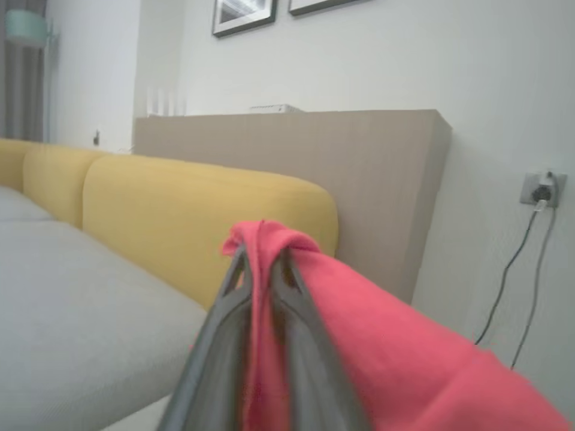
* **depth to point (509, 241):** 85.2 cm.
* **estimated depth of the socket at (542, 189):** 79.3 cm.
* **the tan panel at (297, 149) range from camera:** 96.4 cm.
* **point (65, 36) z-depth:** 223.2 cm.
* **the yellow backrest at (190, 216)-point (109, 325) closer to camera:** Point (109, 325).
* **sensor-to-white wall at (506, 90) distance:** 85.3 cm.
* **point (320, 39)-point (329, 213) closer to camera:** Point (329, 213).
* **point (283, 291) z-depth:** 8.2 cm.
